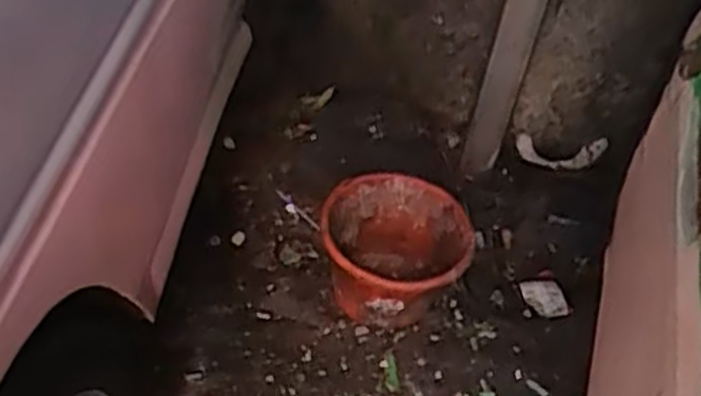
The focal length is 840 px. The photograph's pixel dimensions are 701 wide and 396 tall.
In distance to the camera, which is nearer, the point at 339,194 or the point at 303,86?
the point at 339,194

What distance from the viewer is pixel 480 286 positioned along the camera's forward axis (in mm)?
1676

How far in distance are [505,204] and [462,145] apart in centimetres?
14.8

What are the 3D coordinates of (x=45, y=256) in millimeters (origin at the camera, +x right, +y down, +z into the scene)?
(-315, 60, 836)

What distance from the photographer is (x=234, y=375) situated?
4.863 ft

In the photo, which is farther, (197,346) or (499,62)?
(499,62)

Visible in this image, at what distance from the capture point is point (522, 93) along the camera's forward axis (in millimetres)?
1732

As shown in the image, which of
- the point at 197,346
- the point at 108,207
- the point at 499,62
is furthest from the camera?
the point at 499,62

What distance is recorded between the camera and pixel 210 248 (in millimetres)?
1624

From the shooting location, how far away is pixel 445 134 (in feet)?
5.765

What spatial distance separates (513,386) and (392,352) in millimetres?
222

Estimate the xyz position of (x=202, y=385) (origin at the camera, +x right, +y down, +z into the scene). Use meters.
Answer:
(-0.264, 0.335, 1.465)

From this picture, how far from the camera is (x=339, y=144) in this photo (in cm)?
171.7

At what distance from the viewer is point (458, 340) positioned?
158.1cm

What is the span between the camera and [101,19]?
0.885 meters

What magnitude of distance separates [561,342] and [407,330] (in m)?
0.279

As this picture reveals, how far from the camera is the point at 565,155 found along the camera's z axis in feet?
6.023

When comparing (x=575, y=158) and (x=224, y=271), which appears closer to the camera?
(x=224, y=271)

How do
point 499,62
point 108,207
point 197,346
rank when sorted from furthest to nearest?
point 499,62 > point 197,346 > point 108,207

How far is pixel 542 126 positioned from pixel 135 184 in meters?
1.020

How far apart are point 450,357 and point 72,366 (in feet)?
2.589

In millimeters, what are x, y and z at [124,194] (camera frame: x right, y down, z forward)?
(-278, -5, 1007)

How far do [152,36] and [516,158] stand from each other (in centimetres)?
102.4
